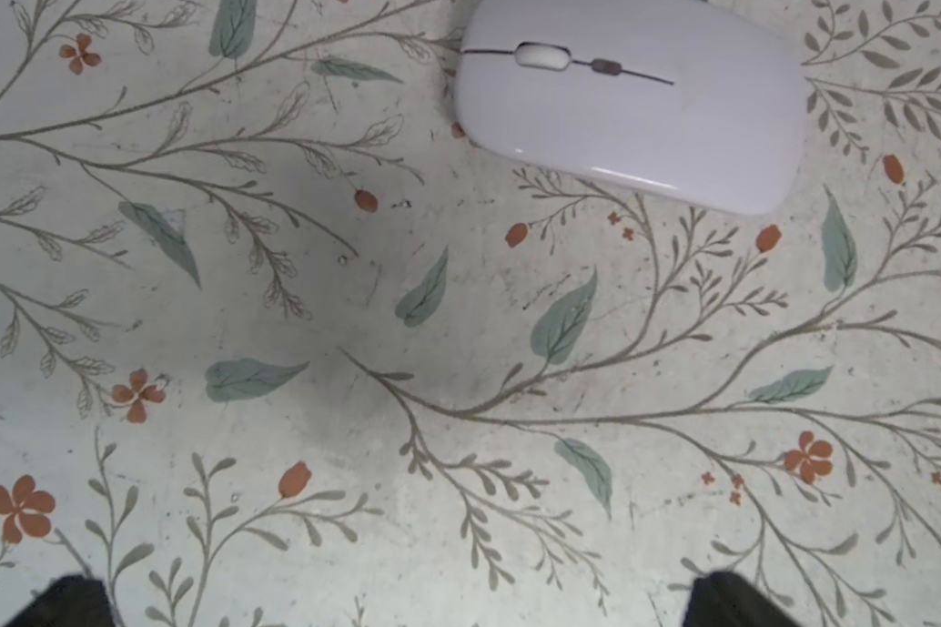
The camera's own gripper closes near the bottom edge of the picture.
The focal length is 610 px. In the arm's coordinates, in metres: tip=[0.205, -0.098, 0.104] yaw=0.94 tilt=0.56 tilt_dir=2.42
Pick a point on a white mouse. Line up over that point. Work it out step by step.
White mouse: pixel (618, 82)
Spot straight below the gripper: (373, 460)
Offset right in the image ≈ 0.070 m
Offset up in the image ≈ 0.103 m
Image right, in the arm's axes = (cos(yaw), sin(yaw)) = (cos(0.94), sin(0.94)) = (0.590, 0.808)
Image up, in the arm's axes = (-sin(yaw), cos(yaw)) = (-0.808, 0.590)
Move = offset right × image right + offset up × image up = 0.070 × (0.590, 0.808) + 0.103 × (-0.808, 0.590) = (-0.042, 0.117) m
Goal = tip + move = (0.205, -0.098) + (-0.042, 0.117) = (0.163, 0.019) m
Length of the move = √((-0.042)² + 0.117²) = 0.124 m
Lined up before the move (within 0.02 m)? 0.124 ≥ 0.02, so no
